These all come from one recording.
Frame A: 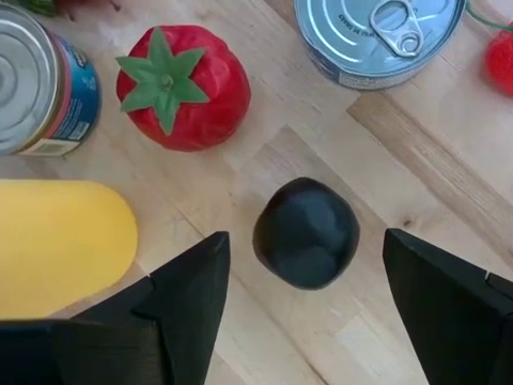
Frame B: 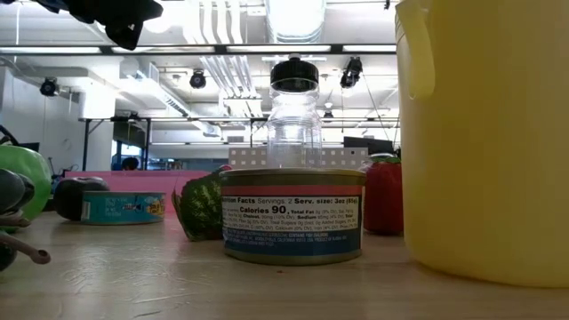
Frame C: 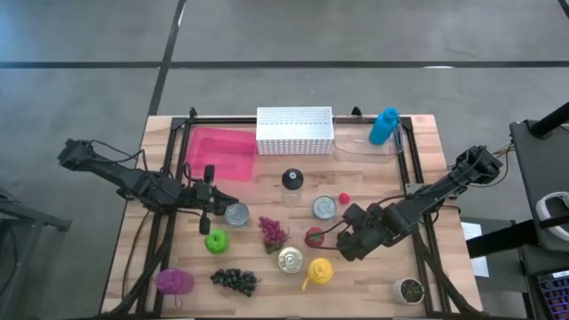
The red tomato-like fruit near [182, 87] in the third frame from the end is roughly 6 cm across.
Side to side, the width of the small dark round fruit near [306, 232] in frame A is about 5 cm.
